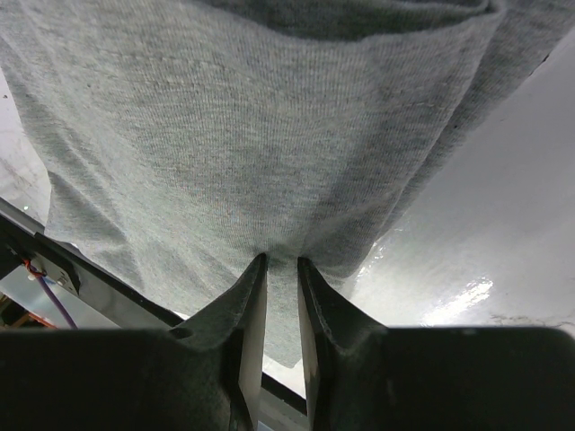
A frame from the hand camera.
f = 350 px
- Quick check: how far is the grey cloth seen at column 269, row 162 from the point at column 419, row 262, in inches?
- 2.9 inches
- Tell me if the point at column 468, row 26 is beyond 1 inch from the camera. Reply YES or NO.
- YES
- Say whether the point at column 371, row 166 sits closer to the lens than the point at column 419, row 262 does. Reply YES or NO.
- YES
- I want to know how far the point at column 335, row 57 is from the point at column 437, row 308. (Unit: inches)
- 4.6 inches
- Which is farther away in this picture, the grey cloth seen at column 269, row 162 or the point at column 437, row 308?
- the point at column 437, row 308
